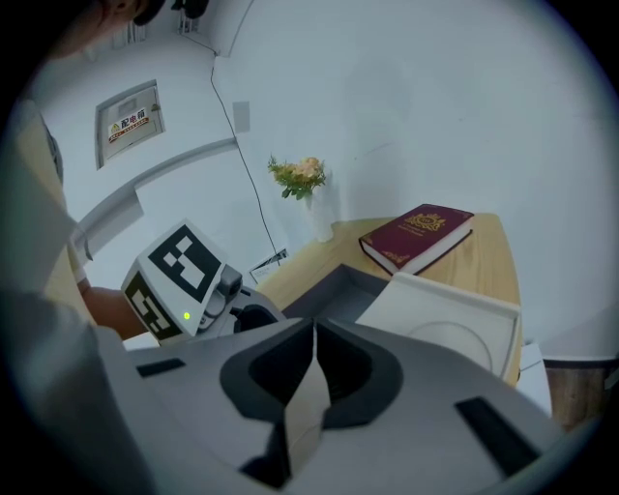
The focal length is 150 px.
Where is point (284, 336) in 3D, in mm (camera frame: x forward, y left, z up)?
(72, 15, -50)

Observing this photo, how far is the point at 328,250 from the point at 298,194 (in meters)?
0.203

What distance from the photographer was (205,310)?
106 mm

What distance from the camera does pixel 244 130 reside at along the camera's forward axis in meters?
0.743

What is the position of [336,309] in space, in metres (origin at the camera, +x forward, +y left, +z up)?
(0.251, -0.045, -0.116)

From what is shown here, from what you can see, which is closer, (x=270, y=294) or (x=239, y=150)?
(x=270, y=294)

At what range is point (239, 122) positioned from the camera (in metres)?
0.694

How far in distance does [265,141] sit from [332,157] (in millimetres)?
482

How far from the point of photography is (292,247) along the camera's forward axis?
106.9cm

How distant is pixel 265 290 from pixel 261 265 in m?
0.492

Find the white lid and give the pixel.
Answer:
(455, 320)

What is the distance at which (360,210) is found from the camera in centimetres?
53.3

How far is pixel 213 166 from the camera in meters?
0.719

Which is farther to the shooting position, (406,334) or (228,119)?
(228,119)

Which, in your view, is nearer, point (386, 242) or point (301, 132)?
point (386, 242)

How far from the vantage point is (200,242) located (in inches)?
4.61

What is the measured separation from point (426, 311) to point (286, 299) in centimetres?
30.0

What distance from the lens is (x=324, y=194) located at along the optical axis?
2.025 ft
